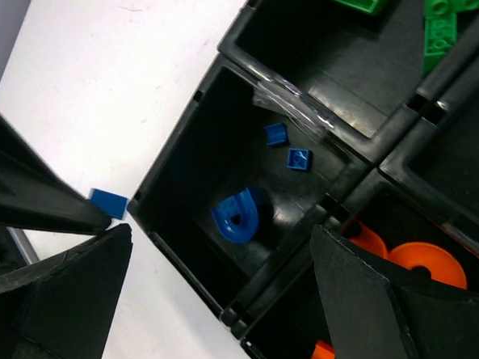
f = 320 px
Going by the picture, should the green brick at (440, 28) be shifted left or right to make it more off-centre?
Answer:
Right
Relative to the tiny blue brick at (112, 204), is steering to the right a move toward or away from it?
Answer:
Away from
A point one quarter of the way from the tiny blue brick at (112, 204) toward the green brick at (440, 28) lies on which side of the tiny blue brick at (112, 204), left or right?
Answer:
Right
